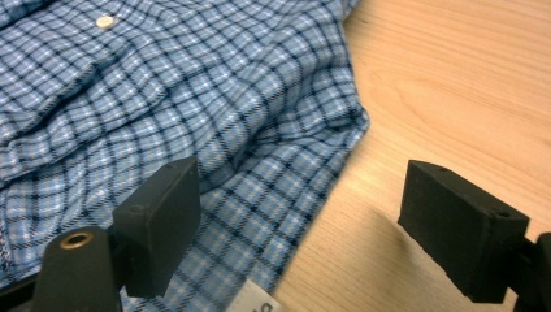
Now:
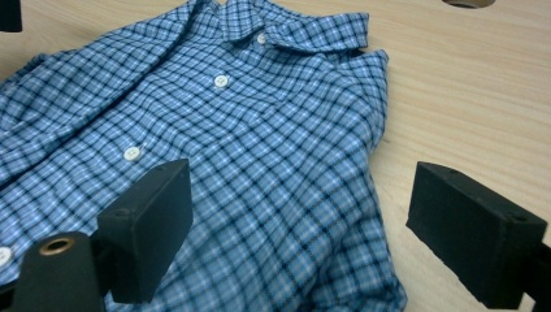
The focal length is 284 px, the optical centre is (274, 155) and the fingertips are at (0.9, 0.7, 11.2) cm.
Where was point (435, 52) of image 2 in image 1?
out of view
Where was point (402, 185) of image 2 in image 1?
[375, 55]
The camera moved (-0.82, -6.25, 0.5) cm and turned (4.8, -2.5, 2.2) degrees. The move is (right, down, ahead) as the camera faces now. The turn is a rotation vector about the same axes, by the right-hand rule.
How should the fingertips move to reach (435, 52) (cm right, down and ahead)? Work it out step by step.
In image 1: out of view, so can't triangulate
Depth ≈ 22.8 cm
Right of the camera ≈ 13.1 cm
Down from the camera ≈ -8.4 cm
From the fingertips = (right, down, depth) - fingertips = (13.1, -8.4, 22.8) - (0.9, 0.7, 11.2) = (12.2, -9.1, 11.6) cm
Between the fingers? no
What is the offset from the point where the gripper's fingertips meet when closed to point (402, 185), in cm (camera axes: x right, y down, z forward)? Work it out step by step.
In image 1: (375, 55)
Lens distortion: small
Without the rotation = (375, 55) rotated by (-4.8, 2.5, -2.2) degrees = (383, 76)
Disparity in y = 76 - 185 = -109 px
Pixels from centre = 76 - 155 = -79 px
Depth = (focal length · move down - pixels from centre · move ahead) / disparity = (284 · (-6.25) - (-79) · 0.5) / (-109) = (-1775 - (-39.5)) / (-109) = -1735.5 / (-109) = 15.9 cm
Right of the camera = (x - centre x) · depth / focal length = (402 - 274) · 15.9 / 284 = 7.2 cm
Down from the camera = (y - centre y) · depth / focal length = (185 - 155) · 15.9 / 284 = 1.7 cm
From the fingertips = (right, down, depth) - fingertips = (7.2, 1.7, 15.9) - (0.9, 0.7, 11.2) = (6.3, 1.0, 4.7) cm
Between the fingers? no
